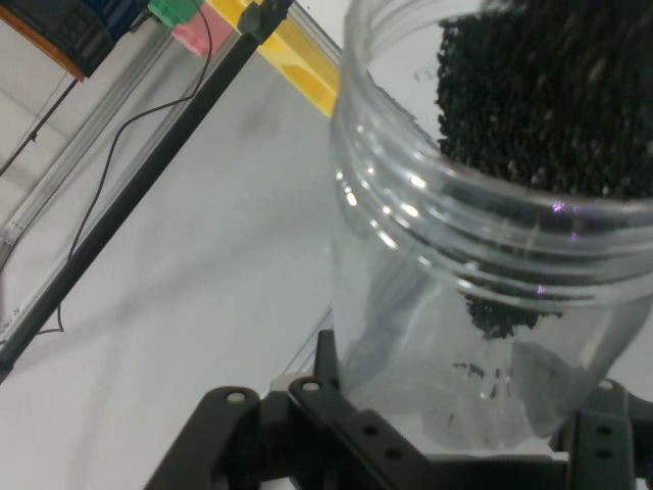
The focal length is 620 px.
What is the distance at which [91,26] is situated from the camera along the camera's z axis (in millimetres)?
2832

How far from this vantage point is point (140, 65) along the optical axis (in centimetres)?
371.5

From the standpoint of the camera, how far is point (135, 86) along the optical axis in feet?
11.393

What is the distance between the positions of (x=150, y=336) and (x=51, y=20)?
194.1cm

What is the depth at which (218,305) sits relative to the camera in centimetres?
133.8

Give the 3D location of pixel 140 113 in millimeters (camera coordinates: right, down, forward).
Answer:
(-917, -643, 3055)

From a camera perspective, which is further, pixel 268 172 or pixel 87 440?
pixel 268 172

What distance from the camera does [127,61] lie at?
386.4 centimetres

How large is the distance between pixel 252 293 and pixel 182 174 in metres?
0.775

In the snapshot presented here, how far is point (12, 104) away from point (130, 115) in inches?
39.11

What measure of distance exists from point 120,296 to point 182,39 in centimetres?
110.6

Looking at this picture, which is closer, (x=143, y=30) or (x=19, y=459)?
(x=19, y=459)

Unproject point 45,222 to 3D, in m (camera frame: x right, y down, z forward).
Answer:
(-1.372, -0.109, 3.038)

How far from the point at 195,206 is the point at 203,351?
0.559 metres

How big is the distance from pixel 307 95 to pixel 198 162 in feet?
3.131

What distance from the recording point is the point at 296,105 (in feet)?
5.436

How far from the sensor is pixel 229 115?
194.4cm

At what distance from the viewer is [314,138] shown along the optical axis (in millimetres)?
1480

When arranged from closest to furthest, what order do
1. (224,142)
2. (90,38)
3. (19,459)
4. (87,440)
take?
(87,440)
(19,459)
(224,142)
(90,38)

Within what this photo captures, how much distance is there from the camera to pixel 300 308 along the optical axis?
1.139m

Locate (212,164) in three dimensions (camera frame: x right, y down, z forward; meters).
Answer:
(-0.333, -0.232, 1.803)

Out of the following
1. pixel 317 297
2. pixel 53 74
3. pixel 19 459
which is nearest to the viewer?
pixel 317 297

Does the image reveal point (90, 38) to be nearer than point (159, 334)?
No
